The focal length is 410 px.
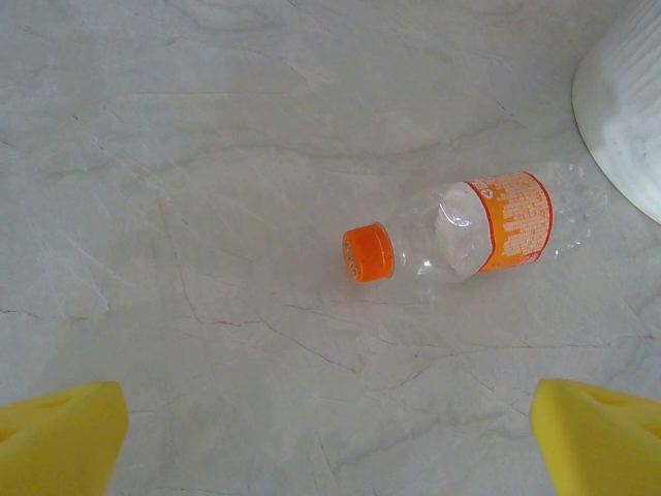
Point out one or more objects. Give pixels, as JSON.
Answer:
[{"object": "clear plastic bottle", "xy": [470, 230]}]

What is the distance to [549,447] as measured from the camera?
88mm

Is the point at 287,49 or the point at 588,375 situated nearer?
the point at 588,375

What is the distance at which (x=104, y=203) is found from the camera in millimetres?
237

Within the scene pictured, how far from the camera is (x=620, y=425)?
6.8 centimetres

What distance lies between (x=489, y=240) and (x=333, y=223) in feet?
0.310

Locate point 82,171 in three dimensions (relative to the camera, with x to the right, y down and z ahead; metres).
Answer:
(-0.145, -0.047, 0.241)

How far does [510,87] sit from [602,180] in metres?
0.107

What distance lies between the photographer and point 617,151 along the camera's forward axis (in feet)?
0.992

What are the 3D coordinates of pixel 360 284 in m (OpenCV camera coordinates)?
(0.022, 0.022, 0.249)

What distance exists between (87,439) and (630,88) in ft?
1.203

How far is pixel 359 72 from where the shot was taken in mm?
314

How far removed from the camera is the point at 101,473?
0.085 meters

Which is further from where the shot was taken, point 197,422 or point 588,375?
point 588,375

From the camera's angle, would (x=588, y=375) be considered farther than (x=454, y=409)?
Yes

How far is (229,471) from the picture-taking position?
7.82 inches

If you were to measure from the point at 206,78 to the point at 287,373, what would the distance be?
0.208 meters

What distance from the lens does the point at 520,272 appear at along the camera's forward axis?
275 mm
